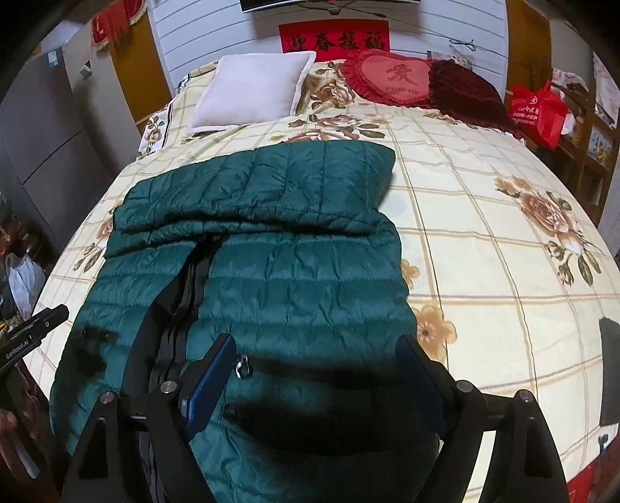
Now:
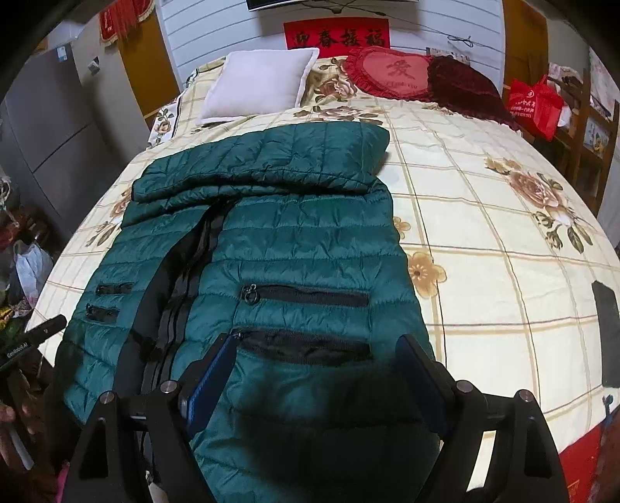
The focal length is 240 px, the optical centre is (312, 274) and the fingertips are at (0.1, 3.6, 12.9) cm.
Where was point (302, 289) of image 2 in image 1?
[299, 365]
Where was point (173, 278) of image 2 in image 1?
[158, 334]
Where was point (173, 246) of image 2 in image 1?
[156, 297]
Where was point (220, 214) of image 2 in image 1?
[206, 256]
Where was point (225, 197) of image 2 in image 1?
[211, 234]
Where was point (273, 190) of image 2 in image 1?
[264, 228]
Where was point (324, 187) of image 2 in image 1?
[323, 227]
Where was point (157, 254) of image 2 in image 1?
[140, 301]
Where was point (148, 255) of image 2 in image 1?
[132, 301]
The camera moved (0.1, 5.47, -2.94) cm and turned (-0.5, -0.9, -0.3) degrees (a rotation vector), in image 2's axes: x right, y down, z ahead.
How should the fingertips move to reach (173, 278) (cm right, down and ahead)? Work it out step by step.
Same point in image 1: (158, 334)
Lens distortion: too large to triangulate
Depth ≈ 23.3 cm
Right of the camera ≈ -15.4 cm
Down from the camera ≈ 0.4 cm
From the fingertips = (right, down, depth) - fingertips = (-15.4, 0.4, 23.3) - (0.1, 3.6, 12.9) = (-15.5, -3.2, 10.4) cm
Between the fingers? no
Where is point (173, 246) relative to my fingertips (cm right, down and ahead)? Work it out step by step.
Same point in image 1: (156, 297)
Lens distortion: too large to triangulate
Depth ≈ 24.6 cm
Right of the camera ≈ -16.3 cm
Down from the camera ≈ -3.3 cm
From the fingertips = (right, down, depth) - fingertips = (-16.3, -3.3, 24.6) - (0.1, 3.6, 12.9) = (-16.4, -6.9, 11.7) cm
Between the fingers? no
